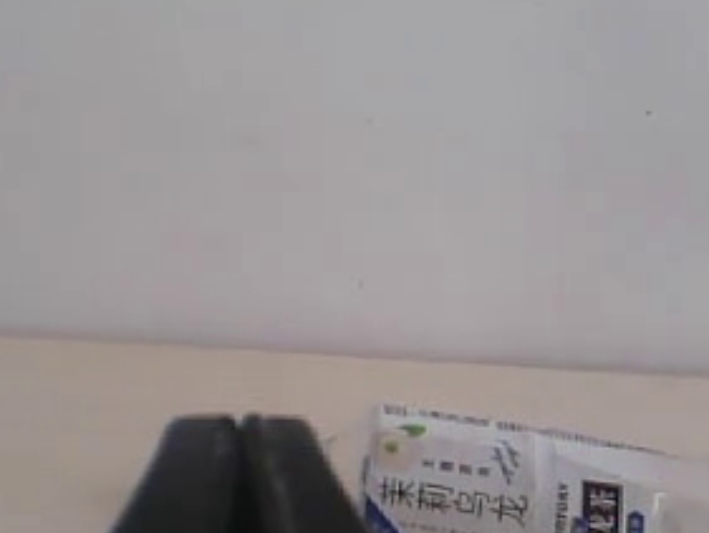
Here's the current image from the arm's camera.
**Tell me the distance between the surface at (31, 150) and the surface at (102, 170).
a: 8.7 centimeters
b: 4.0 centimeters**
b: 4.0 centimeters

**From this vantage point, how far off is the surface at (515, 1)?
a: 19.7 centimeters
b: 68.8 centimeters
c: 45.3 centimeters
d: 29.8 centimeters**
b: 68.8 centimeters

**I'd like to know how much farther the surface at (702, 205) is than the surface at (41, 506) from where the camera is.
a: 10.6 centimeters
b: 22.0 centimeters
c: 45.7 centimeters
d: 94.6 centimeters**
b: 22.0 centimeters

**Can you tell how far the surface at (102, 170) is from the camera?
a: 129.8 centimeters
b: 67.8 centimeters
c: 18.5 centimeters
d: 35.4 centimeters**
b: 67.8 centimeters

